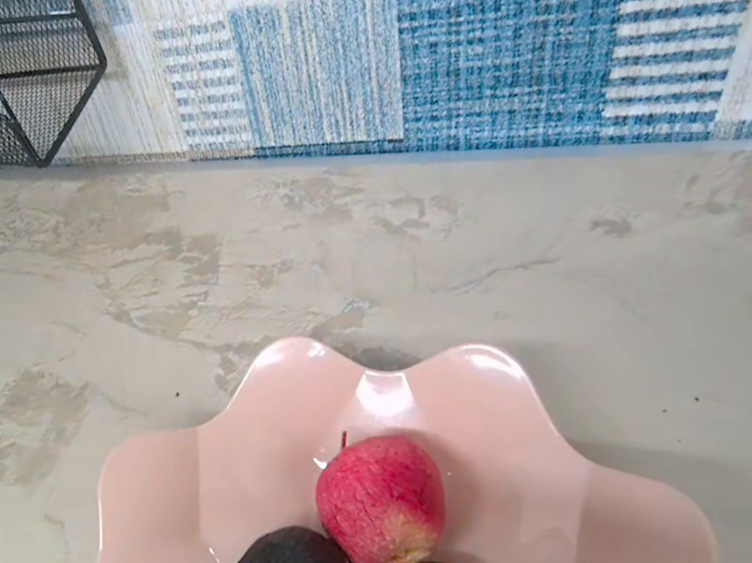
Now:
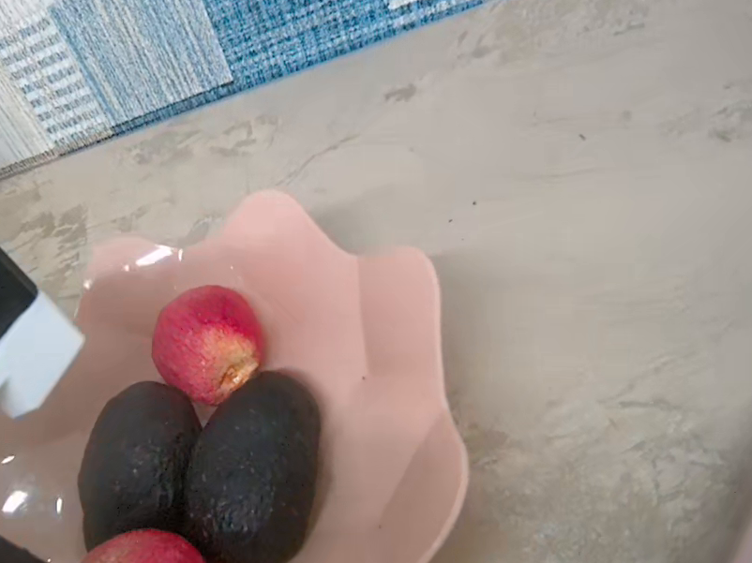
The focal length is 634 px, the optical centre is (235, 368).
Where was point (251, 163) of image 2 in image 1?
[422, 252]
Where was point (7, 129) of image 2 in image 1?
[143, 119]
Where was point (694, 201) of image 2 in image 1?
out of view
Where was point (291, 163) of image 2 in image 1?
[469, 268]
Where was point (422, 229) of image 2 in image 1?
[627, 410]
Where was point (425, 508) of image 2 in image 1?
out of view
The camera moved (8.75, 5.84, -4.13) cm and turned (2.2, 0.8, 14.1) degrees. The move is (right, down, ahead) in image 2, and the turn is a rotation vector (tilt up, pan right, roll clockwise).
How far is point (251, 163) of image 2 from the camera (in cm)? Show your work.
Match in image 1: (422, 252)
Lens distortion: small, but non-square pixels can throw off triangulation
Depth by eye: about 47.2 cm
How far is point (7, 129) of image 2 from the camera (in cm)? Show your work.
Match in image 1: (143, 119)
Lens distortion: small, but non-square pixels can throw off triangulation
Depth by eye: about 63.6 cm
